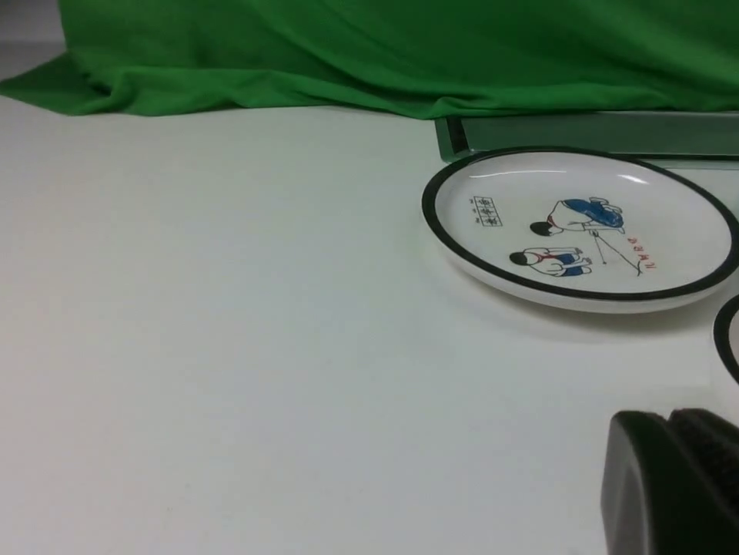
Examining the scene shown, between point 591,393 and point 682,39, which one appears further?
point 682,39

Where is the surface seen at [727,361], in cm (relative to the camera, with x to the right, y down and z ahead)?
(13.4, 3.1, 25.7)

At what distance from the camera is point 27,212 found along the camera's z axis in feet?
1.492

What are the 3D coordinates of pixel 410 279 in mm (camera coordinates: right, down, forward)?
(23, 1, 393)

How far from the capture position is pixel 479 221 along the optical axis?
43.6 centimetres

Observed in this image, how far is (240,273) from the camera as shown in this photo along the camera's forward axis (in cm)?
39.8

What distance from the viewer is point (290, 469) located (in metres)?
0.279

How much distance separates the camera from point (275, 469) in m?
0.279

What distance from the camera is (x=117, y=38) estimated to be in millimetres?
607

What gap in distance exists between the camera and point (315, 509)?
0.860 feet

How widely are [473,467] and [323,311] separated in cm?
12.5

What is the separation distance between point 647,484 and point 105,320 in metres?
0.319

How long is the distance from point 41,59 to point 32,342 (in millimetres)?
465

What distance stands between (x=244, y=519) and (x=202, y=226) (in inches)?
8.94

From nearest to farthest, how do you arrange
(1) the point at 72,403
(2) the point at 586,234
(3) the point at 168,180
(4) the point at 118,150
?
(1) the point at 72,403
(2) the point at 586,234
(3) the point at 168,180
(4) the point at 118,150

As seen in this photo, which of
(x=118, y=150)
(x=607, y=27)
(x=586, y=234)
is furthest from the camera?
(x=607, y=27)

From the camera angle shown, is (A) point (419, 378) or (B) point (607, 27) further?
(B) point (607, 27)

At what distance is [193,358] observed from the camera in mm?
335

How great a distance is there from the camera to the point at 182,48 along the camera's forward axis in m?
0.612

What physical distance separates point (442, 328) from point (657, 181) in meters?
0.207

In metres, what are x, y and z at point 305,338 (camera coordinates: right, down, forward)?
(-0.032, 0.031, 0.349)

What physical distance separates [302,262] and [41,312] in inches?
5.48

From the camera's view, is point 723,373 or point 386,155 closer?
point 723,373
